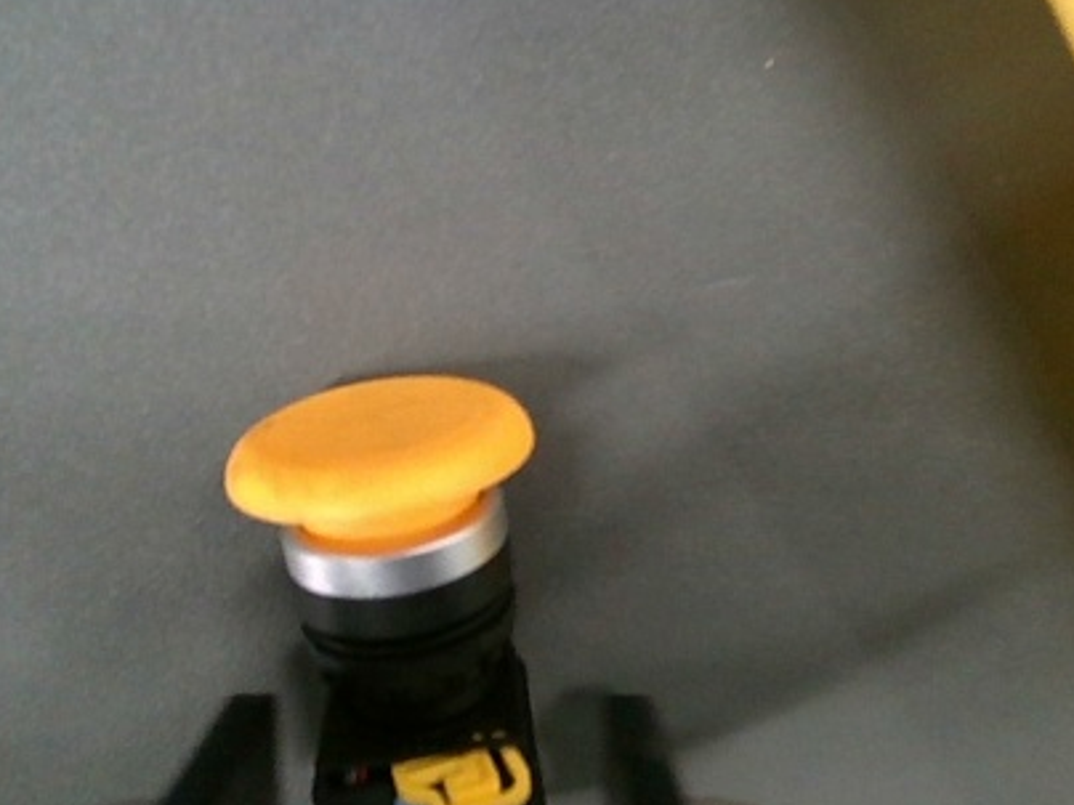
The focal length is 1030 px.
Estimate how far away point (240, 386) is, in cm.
14.6
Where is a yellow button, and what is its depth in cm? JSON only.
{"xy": [381, 463], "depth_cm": 12.3}
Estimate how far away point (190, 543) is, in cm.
15.3
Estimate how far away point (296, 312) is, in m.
0.143
